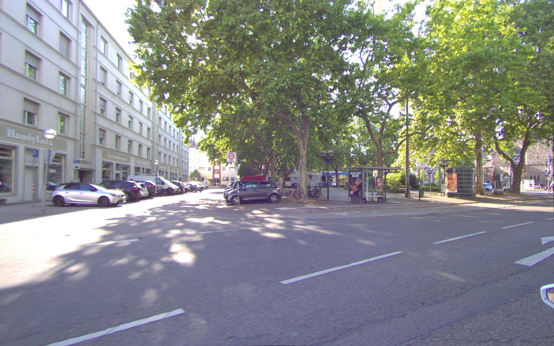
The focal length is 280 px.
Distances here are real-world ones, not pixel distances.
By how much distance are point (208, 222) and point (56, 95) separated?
20450mm

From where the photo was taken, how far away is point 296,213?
489 inches

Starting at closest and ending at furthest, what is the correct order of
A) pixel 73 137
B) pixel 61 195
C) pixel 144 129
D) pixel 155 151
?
pixel 61 195 < pixel 73 137 < pixel 144 129 < pixel 155 151

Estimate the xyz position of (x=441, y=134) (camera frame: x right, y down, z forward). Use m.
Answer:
(21.54, -5.19, 37.66)

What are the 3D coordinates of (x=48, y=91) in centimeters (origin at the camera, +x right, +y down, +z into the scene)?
(-1683, -587, 2070)

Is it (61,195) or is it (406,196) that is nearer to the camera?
(61,195)

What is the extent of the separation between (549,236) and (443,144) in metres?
35.4

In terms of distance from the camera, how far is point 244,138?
141 feet

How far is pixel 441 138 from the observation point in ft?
118

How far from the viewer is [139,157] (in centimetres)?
4069

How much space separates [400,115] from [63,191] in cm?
2511

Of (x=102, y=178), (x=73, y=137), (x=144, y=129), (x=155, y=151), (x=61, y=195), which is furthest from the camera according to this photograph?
(x=155, y=151)

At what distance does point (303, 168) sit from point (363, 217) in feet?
32.0

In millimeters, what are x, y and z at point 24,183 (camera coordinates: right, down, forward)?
(-16834, 512, 18752)

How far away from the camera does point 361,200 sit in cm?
1996

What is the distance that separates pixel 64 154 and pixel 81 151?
3.62m

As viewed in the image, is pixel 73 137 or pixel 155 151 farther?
pixel 155 151

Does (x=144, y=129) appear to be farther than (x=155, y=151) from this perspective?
No

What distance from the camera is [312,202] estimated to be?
17.0m

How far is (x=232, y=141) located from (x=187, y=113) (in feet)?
40.7

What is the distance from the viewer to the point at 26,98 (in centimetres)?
1884

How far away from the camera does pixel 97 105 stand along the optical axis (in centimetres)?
2848

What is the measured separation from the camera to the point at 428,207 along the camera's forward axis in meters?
16.7
